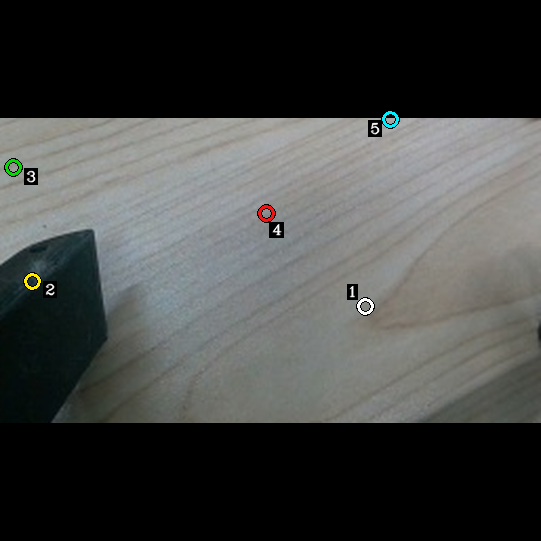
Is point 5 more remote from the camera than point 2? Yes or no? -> Yes
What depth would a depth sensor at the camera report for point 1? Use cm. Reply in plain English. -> Point 1 has a depth from the camera of 10.5 cm.
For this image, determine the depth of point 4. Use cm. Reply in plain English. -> Point 4 has a depth from the camera of 11.3 cm.
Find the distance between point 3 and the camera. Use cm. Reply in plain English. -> From where the picture was taken, point 3 is about 11.8 cm away.
